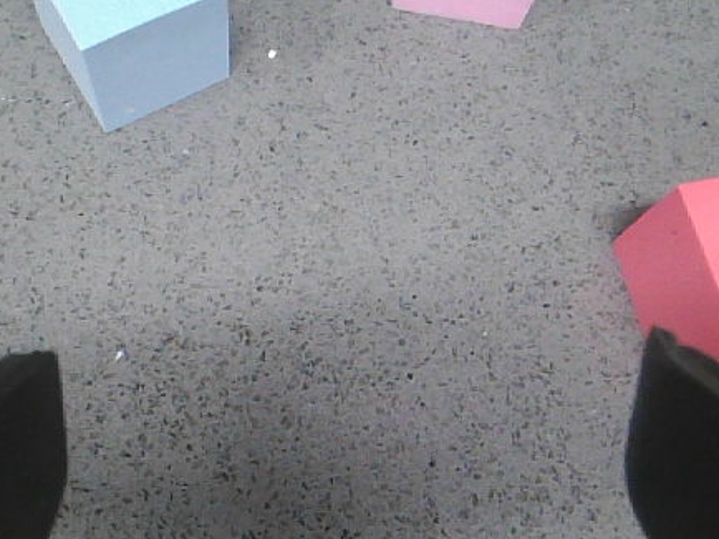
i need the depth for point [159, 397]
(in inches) 12.0
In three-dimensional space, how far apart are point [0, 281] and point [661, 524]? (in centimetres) 27.8
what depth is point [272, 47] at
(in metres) 0.363
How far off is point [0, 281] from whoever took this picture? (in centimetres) 31.2
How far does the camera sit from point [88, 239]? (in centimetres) 32.2
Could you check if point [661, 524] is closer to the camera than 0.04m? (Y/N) N.
